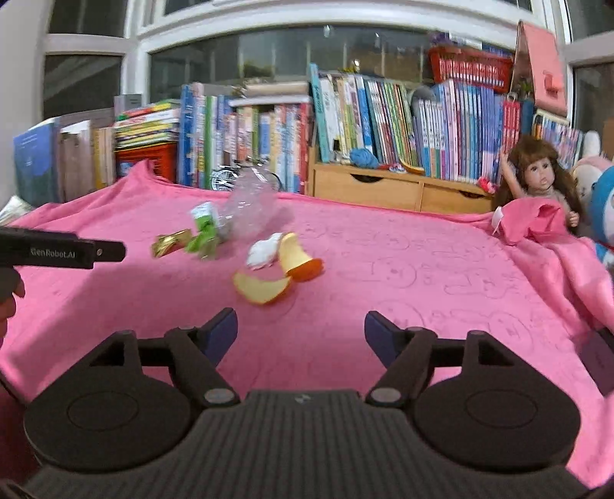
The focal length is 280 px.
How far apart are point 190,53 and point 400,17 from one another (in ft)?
2.475

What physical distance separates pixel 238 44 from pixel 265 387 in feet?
3.388

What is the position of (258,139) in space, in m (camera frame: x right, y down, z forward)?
(-0.115, -0.261, 0.682)

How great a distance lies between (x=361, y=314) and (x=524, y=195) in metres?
0.439

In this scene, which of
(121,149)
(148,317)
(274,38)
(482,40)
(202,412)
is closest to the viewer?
(202,412)

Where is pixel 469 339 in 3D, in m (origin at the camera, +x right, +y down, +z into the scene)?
(0.053, 0.031, 0.077)

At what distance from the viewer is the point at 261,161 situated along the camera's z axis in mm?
699

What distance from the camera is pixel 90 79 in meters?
0.666

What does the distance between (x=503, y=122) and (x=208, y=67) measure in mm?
969

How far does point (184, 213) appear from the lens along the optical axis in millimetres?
544

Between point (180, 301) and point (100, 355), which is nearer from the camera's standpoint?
point (100, 355)

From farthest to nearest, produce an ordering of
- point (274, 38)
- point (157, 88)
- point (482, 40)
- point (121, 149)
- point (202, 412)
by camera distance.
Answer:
point (157, 88) > point (274, 38) > point (121, 149) > point (482, 40) > point (202, 412)

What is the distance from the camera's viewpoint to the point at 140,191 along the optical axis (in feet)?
2.089

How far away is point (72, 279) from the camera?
0.304 metres

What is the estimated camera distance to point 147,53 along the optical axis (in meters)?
0.797

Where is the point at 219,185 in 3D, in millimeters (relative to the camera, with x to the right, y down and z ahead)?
(-214, -146, 693)

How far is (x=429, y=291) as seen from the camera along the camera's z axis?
0.323 meters

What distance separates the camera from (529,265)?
1.103 ft

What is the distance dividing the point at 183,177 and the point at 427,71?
0.792 metres

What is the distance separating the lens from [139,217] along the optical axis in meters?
0.519

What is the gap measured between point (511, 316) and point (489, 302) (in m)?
0.037

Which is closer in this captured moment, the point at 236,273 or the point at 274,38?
the point at 236,273

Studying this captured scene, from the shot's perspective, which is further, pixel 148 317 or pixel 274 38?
pixel 274 38
